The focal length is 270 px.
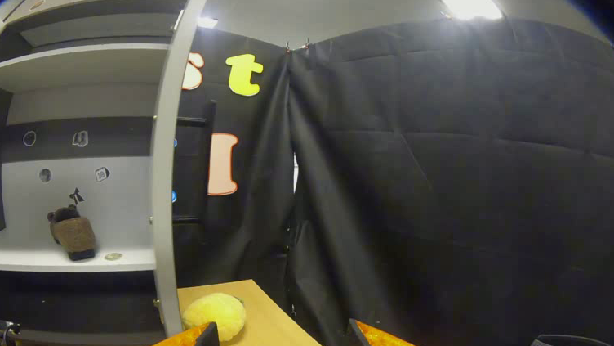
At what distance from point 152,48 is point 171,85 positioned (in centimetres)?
34.8

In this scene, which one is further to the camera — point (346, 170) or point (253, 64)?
point (253, 64)

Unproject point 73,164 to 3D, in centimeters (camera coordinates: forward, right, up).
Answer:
(49.7, -62.3, 6.8)

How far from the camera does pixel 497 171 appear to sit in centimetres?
61.9

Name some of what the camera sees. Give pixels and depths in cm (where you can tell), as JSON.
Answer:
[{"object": "open door", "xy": [164, 164], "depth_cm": 17.5}, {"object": "white shelf", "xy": [30, 258]}]

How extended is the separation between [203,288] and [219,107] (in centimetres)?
89.0

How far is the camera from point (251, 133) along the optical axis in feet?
4.105

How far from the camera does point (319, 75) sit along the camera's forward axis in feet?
3.955

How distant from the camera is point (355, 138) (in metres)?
0.997

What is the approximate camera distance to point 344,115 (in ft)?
3.446

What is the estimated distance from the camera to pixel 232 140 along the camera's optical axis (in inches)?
45.27

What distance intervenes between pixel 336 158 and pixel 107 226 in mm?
868

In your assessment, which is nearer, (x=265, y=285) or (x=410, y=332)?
(x=410, y=332)

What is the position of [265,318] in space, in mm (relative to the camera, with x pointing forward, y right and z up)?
(716, -129, -535)

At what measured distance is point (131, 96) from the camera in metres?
0.585

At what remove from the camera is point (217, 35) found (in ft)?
3.547

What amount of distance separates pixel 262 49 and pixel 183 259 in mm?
1273

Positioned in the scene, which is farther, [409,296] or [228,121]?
[228,121]
